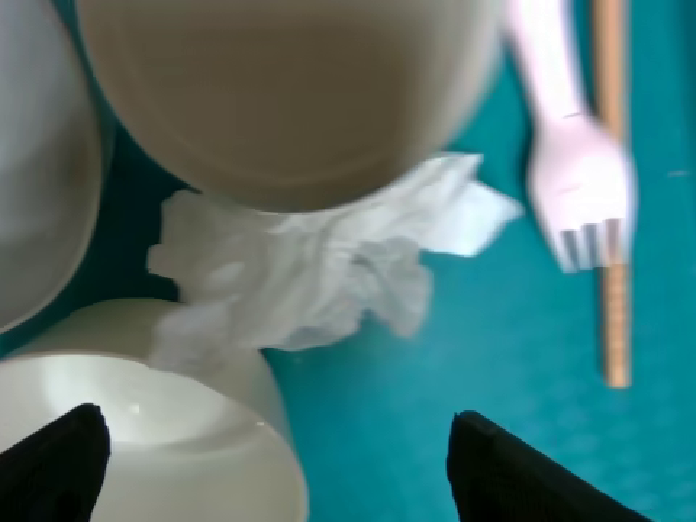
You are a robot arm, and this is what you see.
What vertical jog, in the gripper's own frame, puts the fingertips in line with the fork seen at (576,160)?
Up by 39 mm.
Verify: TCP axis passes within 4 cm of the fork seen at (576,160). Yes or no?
no
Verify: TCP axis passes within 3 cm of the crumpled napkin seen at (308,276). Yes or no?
yes
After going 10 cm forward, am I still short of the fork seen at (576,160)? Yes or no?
no
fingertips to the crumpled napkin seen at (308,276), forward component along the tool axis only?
Roughly 48 mm.
